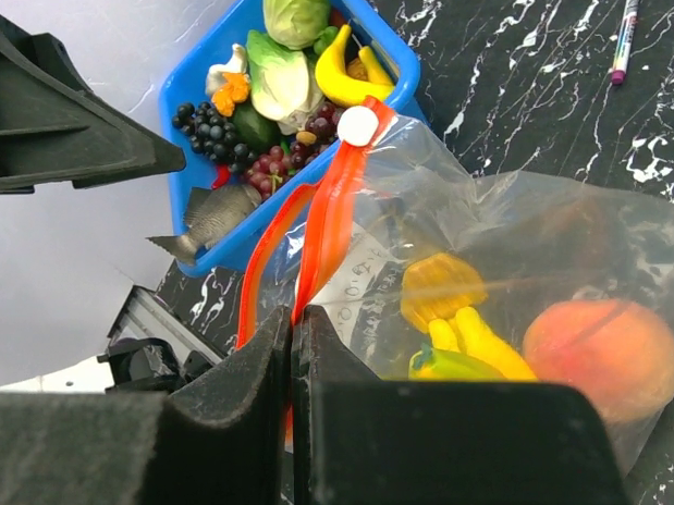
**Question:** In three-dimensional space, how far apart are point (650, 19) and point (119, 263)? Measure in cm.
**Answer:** 72.9 cm

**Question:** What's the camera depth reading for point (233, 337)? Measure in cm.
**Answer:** 58.6 cm

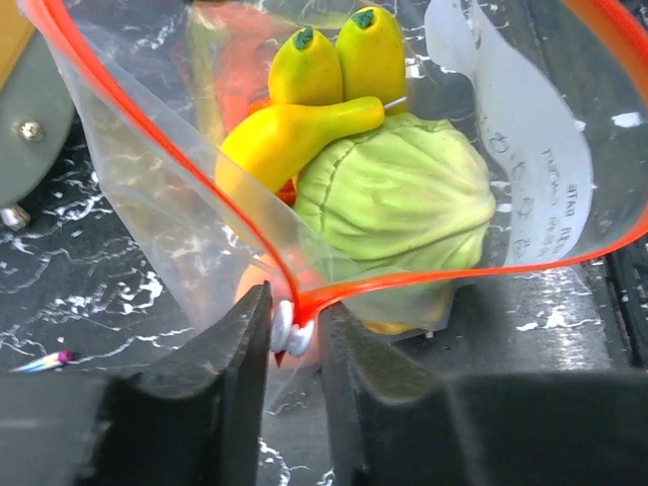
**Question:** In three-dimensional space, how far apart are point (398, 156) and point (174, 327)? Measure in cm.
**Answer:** 24.0 cm

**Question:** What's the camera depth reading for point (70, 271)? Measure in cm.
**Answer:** 39.6 cm

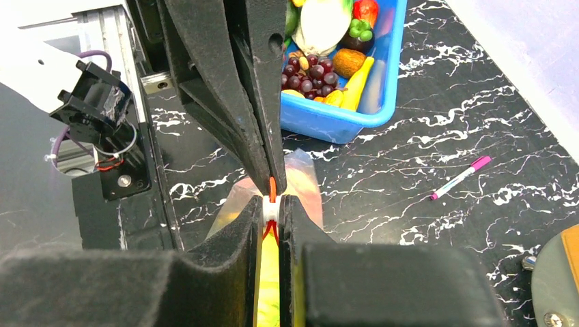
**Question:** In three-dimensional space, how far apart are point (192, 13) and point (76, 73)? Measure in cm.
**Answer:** 32.7 cm

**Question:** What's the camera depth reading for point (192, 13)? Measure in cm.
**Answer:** 11.0 cm

